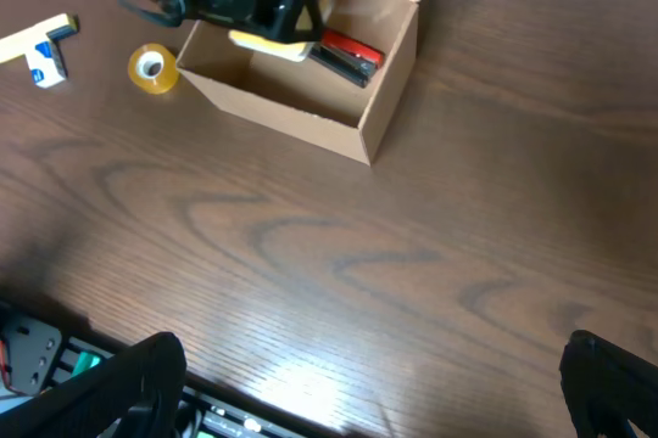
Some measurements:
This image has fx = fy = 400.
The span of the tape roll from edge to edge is 2.3 in.
